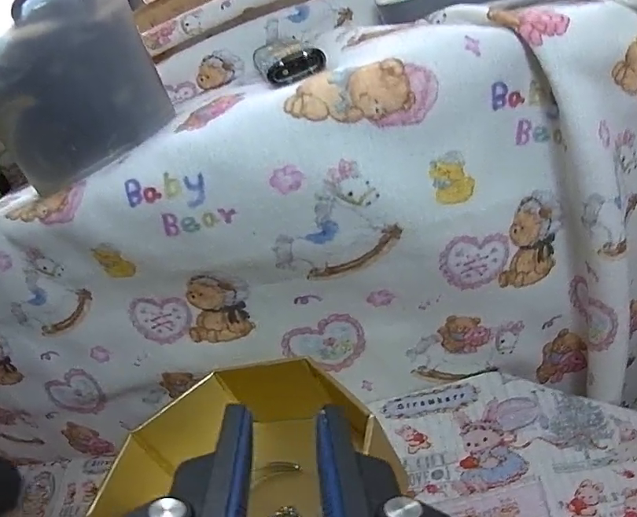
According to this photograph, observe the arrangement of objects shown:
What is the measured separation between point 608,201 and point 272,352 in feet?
0.49

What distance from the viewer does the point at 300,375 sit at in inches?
7.89

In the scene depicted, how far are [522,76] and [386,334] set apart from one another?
4.66 inches

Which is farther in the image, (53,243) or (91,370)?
(91,370)

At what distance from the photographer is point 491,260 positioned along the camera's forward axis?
0.582 feet

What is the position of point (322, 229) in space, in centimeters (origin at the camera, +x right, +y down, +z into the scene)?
(0.2, -1.0, 16.8)

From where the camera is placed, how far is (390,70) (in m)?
0.15

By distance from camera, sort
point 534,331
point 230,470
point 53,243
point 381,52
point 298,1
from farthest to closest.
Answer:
1. point 298,1
2. point 534,331
3. point 53,243
4. point 381,52
5. point 230,470

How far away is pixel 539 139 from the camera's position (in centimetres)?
15.9

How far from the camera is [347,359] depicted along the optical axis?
0.690 ft

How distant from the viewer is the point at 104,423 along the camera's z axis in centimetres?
23.3

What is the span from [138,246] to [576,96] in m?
0.17

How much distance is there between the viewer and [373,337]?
20.5cm

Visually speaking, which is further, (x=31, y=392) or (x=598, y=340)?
(x=31, y=392)

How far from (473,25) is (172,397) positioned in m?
0.21

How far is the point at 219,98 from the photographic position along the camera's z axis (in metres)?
0.19

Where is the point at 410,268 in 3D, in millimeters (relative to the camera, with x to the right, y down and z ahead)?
(35, 3, 180)

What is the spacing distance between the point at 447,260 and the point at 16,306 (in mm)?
190

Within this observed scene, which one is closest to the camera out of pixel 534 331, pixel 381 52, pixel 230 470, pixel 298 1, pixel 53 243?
pixel 230 470

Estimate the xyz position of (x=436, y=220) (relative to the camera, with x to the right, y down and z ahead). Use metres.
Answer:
(0.042, -0.014, 0.167)

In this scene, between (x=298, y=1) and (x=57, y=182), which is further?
(x=298, y=1)

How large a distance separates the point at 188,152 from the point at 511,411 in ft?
0.55

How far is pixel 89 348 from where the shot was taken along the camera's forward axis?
0.675 ft
